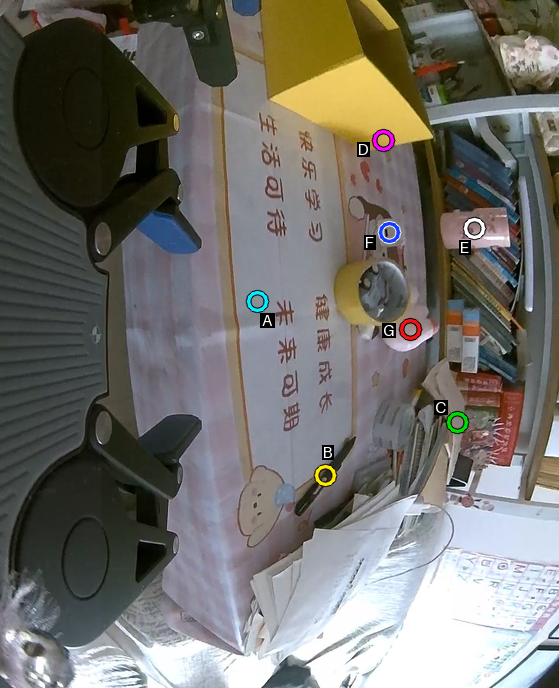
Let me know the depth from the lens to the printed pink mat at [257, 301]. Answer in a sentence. The camera is 11.4 inches from the printed pink mat at [257, 301].
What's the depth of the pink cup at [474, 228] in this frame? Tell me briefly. 22.6 inches.
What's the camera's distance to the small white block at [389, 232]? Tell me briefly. Around 18.0 inches.
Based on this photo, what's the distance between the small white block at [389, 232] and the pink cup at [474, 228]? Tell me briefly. Roughly 11.5 inches.
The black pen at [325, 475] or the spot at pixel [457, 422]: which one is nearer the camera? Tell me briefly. Should be the black pen at [325, 475].
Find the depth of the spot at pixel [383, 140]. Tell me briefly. Close to 15.0 inches.
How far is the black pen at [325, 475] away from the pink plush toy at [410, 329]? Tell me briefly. ~9.1 inches
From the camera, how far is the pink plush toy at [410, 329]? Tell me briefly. I'd estimate 16.6 inches.
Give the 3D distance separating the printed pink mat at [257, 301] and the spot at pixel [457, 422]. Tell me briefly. It comes to 21.0 inches.
